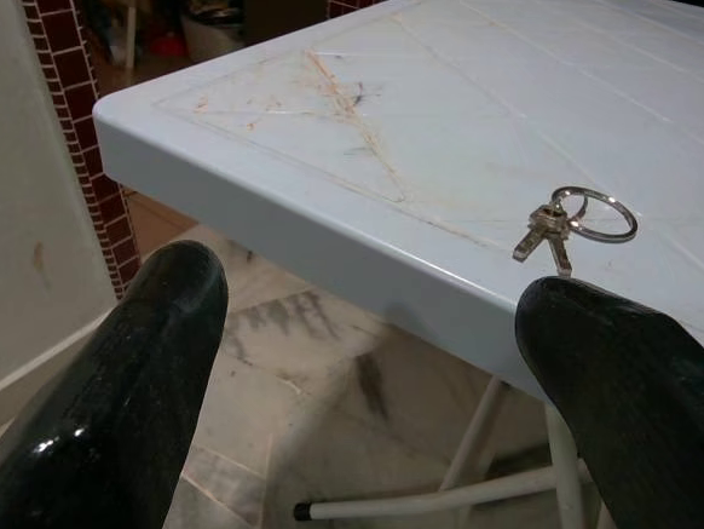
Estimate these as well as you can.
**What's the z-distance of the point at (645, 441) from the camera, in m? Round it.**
From the lens, the point at (645, 441) is about 0.07m away.

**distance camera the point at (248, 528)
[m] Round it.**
The estimated depth of the point at (248, 528) from the camera is 0.81m.

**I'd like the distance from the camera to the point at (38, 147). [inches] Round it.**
Seen from the camera, the point at (38, 147) lies at a depth of 30in.

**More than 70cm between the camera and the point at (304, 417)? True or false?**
True

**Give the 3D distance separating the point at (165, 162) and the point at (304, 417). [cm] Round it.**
The 3D distance between the point at (165, 162) and the point at (304, 417) comes to 76cm.

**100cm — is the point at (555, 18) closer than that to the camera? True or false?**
True

